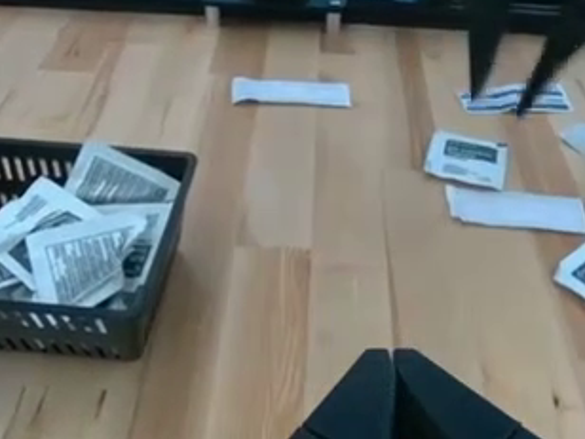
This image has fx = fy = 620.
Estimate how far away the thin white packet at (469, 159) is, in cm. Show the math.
Physical size ~ 5.4 cm
Endpoints: (429, 151), (507, 168)
Size in pixels = sqrt((507 - 429)**2 + (168 - 151)**2) = 80 px
Distance from the camera = focal length * physical size / size in pixels = 620 * 5.4 / 80 = 41.9 cm
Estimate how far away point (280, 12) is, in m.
0.546
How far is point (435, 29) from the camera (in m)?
0.565
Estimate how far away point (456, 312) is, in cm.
33.2
